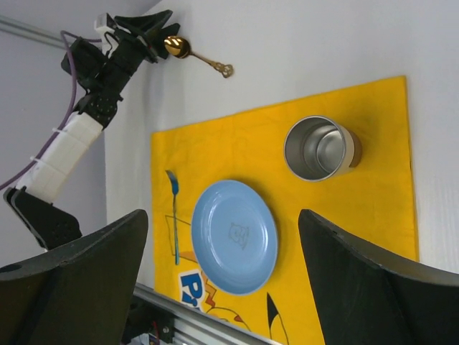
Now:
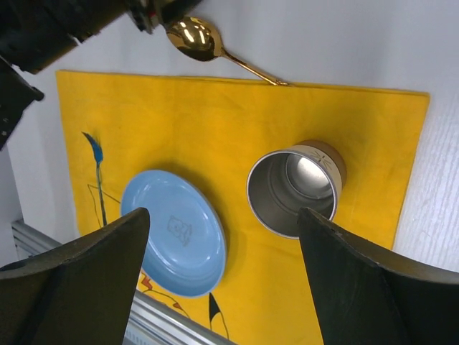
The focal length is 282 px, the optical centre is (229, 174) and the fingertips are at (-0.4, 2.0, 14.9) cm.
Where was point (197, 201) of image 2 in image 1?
[251, 202]
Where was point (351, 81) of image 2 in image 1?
[350, 82]
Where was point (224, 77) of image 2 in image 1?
[266, 104]
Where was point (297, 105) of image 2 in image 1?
[318, 108]
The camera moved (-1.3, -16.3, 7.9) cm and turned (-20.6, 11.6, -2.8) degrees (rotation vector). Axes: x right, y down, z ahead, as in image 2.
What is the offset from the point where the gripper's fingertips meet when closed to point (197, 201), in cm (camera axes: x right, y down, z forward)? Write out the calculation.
Same point in image 1: (251, 202)
Lens distortion: small
Corrected for the turn = (251, 202) rotated by (20.6, -11.6, 2.8) degrees = (194, 98)
Parallax in y = 98 - 201 = -103 px
Pixels from centre = 98 - 174 = -76 px
Depth = (focal length × move down - pixels from centre × move ahead) / parallax = (282 × (-16.3) - (-76) × 7.9) / (-103) = (-4596.6 - (-600.4)) / (-103) = -3996.2 / (-103) = 38.8 cm
Right of the camera = (x - centre x) × depth / focal length = (197 - 229) × 38.8 / 282 = -4.4 cm
Down from the camera = (y - centre y) × depth / focal length = (201 - 174) × 38.8 / 282 = 3.7 cm
Offset = (right, down, depth) - fingertips = (-4.4, 3.7, 38.8) - (-0.4, 2.0, 14.9) = (-4.0, 1.7, 23.9) cm
Between the fingers? no
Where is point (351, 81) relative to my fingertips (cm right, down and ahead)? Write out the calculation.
Same point in image 1: (350, 82)
Lens distortion: small
Corrected for the turn = (350, 82) rotated by (20.6, -11.6, 2.8) degrees = (311, -33)
Parallax in y = -33 - 81 = -114 px
Pixels from centre = -33 - 174 = -207 px
Depth = (focal length × move down - pixels from centre × move ahead) / parallax = (282 × (-16.3) - (-207) × 7.9) / (-114) = (-4596.6 - (-1635.3)) / (-114) = -2961.3 / (-114) = 26.0 cm
Right of the camera = (x - centre x) × depth / focal length = (351 - 229) × 26.0 / 282 = 11.2 cm
Down from the camera = (y - centre y) × depth / focal length = (81 - 174) × 26.0 / 282 = -8.6 cm
Offset = (right, down, depth) - fingertips = (11.2, -8.6, 26.0) - (-0.4, 2.0, 14.9) = (11.6, -10.6, 11.1) cm
Between the fingers? no
